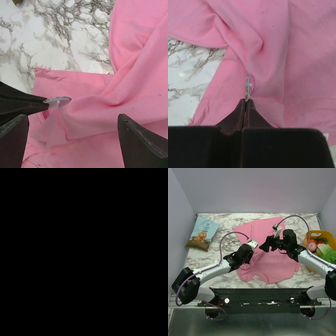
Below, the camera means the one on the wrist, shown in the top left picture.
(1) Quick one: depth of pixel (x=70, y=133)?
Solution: Approximately 28.6 cm.
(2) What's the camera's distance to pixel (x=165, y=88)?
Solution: Approximately 29.0 cm.
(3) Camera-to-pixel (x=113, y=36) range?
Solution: Approximately 35.4 cm.
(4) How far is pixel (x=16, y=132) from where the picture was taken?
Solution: Approximately 12.0 cm.
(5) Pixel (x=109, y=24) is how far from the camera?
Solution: Approximately 37.1 cm.
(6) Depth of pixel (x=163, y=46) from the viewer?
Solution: Approximately 31.1 cm.
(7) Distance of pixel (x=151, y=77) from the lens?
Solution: Approximately 30.5 cm.
